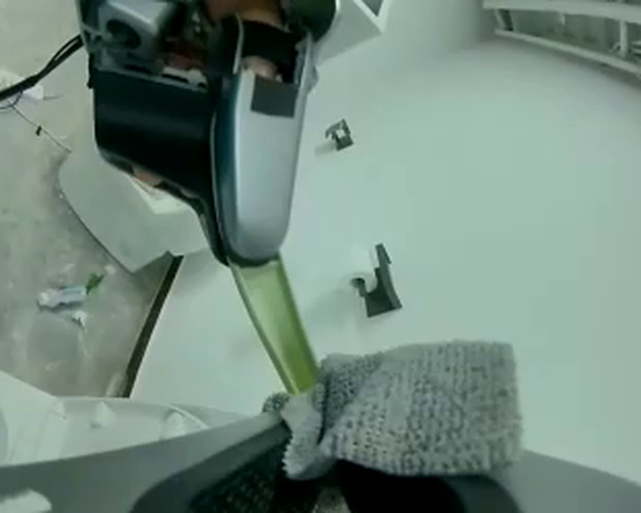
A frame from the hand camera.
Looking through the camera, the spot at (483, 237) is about 0.815 m away.
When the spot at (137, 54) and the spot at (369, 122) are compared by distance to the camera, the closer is the spot at (137, 54).
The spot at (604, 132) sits 0.849 m from the camera.
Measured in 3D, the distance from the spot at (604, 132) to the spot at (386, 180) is 0.884 m.
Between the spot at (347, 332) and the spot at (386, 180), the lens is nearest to the spot at (347, 332).
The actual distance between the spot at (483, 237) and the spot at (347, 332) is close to 0.467 m.
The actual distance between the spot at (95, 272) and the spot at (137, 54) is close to 1.355 m.
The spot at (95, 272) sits 1.161 m from the camera.
